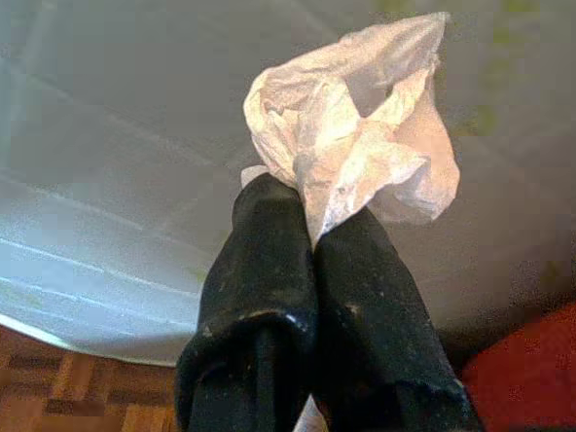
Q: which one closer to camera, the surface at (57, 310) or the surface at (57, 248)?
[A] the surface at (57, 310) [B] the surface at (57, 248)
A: [B] the surface at (57, 248)
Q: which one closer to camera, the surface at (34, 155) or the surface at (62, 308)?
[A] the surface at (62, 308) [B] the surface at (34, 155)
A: [B] the surface at (34, 155)
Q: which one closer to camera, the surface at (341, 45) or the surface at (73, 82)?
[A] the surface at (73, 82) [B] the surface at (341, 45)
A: [B] the surface at (341, 45)
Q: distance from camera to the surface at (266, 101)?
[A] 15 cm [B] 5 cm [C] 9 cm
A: [C] 9 cm
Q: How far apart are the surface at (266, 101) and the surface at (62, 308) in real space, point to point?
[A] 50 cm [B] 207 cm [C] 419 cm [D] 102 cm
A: [A] 50 cm
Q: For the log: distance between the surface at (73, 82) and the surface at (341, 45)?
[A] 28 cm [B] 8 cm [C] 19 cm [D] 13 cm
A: [D] 13 cm
